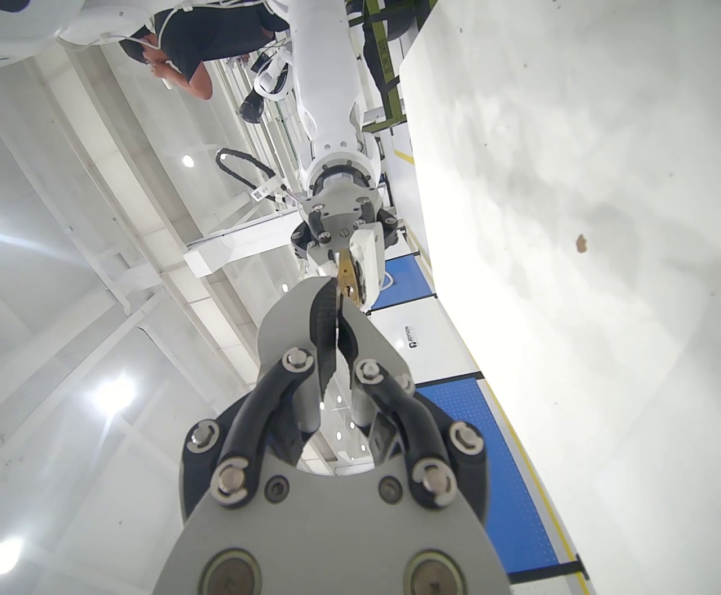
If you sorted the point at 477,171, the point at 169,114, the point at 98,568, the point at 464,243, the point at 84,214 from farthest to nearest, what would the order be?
1. the point at 169,114
2. the point at 84,214
3. the point at 98,568
4. the point at 464,243
5. the point at 477,171

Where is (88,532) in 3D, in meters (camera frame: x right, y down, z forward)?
(-2.197, 2.014, 2.048)

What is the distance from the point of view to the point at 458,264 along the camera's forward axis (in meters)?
0.528

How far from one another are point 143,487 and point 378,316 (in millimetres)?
3315

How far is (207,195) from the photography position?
4.496 metres

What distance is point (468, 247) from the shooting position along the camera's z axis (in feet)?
1.446

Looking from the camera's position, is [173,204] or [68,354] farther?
[173,204]

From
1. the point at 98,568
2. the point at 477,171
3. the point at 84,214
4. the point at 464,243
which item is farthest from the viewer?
the point at 84,214

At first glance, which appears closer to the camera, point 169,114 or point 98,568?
point 98,568

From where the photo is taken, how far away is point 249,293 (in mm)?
4985

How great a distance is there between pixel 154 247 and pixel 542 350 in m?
4.236

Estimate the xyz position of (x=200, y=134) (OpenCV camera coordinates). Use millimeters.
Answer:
(-2338, -2777, 4354)

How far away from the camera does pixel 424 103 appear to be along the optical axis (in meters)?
0.464

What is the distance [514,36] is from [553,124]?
0.082 meters

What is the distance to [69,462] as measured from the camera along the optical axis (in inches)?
82.42

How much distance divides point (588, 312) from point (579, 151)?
11.8cm

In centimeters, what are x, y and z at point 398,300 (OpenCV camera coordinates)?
(85.2, -1.3, 400.7)

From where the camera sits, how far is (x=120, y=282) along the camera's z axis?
3106 mm

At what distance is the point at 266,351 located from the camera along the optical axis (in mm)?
97

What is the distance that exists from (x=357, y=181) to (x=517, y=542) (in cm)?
232.7

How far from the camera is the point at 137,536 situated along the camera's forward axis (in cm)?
240.6

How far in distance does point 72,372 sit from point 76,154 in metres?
2.378

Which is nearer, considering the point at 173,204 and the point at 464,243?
the point at 464,243
